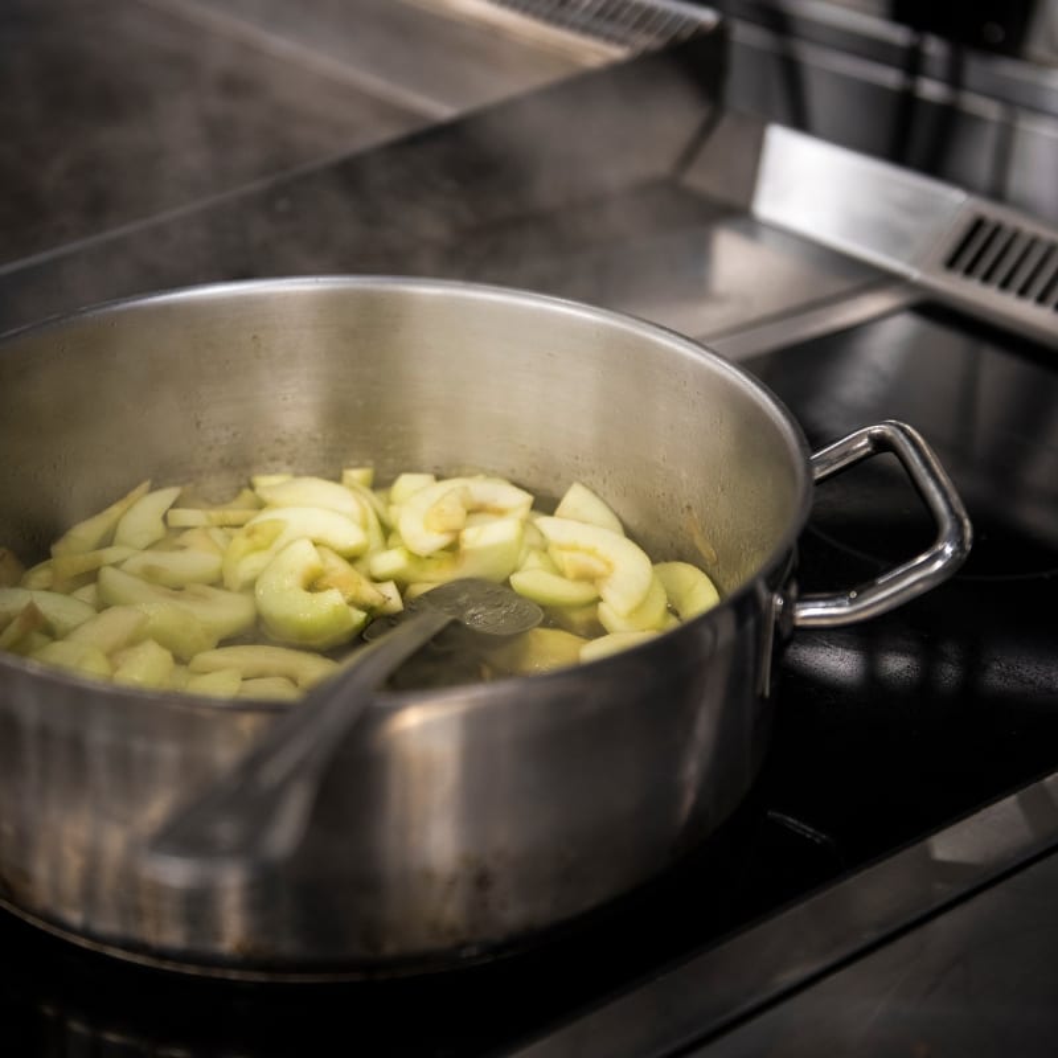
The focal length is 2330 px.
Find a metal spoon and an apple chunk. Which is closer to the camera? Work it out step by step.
Metal spoon: pixel (312, 741), depth ≈ 80.9 cm
Apple chunk: pixel (601, 561), depth ≈ 114.2 cm
Comparison: 80.9 < 114.2
Closer: metal spoon
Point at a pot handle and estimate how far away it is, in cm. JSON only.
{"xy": [914, 568], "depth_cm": 96.5}
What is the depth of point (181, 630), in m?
1.068
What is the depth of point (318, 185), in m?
1.453
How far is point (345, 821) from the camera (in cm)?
85.8
